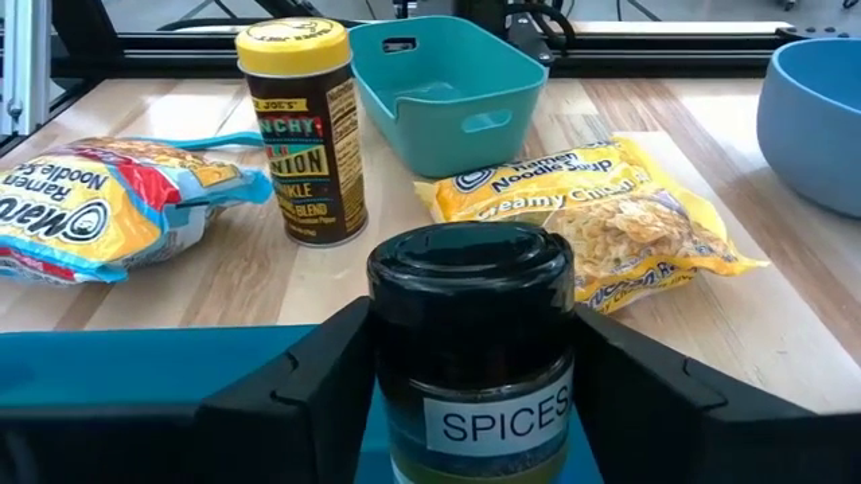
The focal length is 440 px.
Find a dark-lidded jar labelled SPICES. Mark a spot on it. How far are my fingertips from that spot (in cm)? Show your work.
Where the fingertips would meet: at (472, 318), depth ≈ 10.9 cm
Dark-lidded jar labelled SPICES: at (470, 356), depth ≈ 7.9 cm
Ahead = object depth − fingertip depth = 7.9 − 10.9 = -3.0 cm
Right of the fingertips ≈ -0.3 cm
Down from the fingertips ≈ 0.2 cm
Total distance = √(ahead² + right² + down²) = √((-3.0)² + (-0.3)² + 0.2²) = 3.0 cm
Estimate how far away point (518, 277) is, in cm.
7.8
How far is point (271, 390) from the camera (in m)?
0.062
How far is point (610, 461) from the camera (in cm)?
8.0
